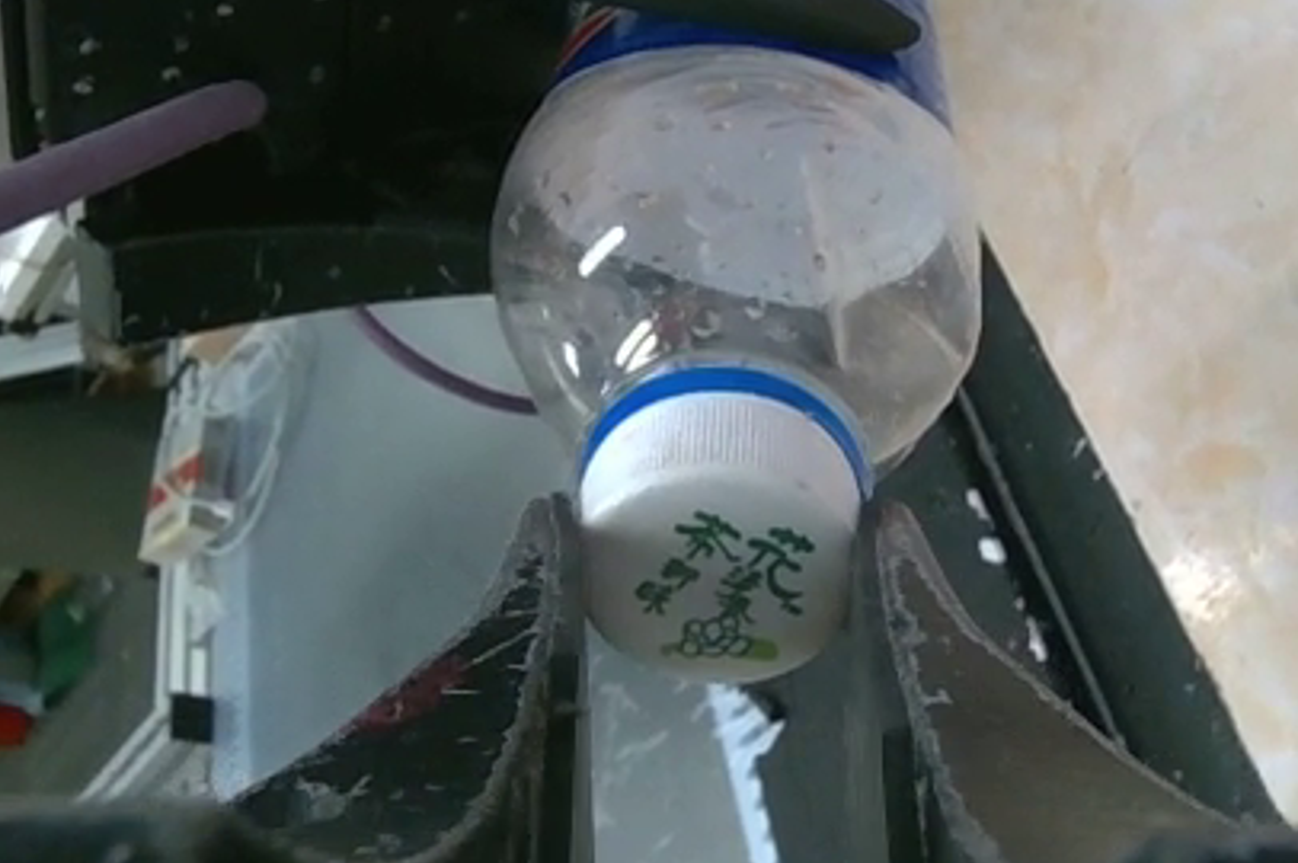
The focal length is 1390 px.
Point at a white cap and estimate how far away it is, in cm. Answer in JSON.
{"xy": [717, 474], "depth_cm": 13.2}
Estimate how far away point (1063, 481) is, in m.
0.409
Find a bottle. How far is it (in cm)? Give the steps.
Pixel: (736, 218)
Edge pixels: (500, 300), (969, 199)
Apparent span = sqrt((969 - 500)^2 + (300 - 199)^2) = 480 px
True span ≈ 6.8 cm
Distance from the camera = focal length * true span / apparent span = 1390 * 6.8 / 480 = 19.7 cm
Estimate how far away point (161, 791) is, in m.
0.767
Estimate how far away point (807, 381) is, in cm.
14.6
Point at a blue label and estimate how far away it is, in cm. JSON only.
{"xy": [615, 33], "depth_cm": 21.3}
